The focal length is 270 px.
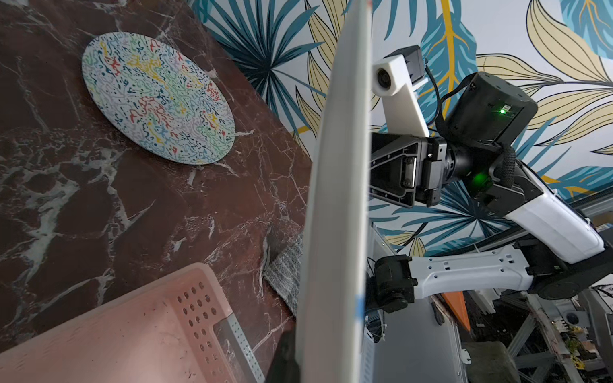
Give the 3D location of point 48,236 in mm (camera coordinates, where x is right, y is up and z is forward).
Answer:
(-267, -44, 280)

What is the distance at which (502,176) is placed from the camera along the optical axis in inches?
12.62

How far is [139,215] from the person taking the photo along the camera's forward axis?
0.357 metres

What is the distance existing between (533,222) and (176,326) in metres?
0.490

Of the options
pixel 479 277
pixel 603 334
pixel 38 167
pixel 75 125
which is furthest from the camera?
pixel 603 334

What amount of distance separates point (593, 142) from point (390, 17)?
20.67 inches

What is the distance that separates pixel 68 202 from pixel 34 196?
0.092ft

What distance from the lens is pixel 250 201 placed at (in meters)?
0.521

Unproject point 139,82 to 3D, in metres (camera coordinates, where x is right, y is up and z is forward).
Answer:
(-0.278, 0.170, 0.445)

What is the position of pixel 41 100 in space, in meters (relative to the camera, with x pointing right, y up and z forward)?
(-0.327, 0.105, 0.330)

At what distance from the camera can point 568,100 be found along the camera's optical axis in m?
0.582

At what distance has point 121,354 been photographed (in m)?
0.279

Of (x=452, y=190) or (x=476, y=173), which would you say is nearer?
(x=476, y=173)

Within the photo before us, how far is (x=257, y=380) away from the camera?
29.1cm

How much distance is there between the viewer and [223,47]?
748 millimetres

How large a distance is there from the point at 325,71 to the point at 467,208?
532 mm

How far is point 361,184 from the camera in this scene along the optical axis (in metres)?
0.060

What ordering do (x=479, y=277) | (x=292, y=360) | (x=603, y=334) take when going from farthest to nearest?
(x=603, y=334) → (x=479, y=277) → (x=292, y=360)

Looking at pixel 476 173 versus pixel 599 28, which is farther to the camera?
pixel 599 28

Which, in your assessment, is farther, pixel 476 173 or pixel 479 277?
pixel 479 277

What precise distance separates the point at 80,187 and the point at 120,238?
0.072m

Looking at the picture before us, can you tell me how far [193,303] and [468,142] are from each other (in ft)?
1.164

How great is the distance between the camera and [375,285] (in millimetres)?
548
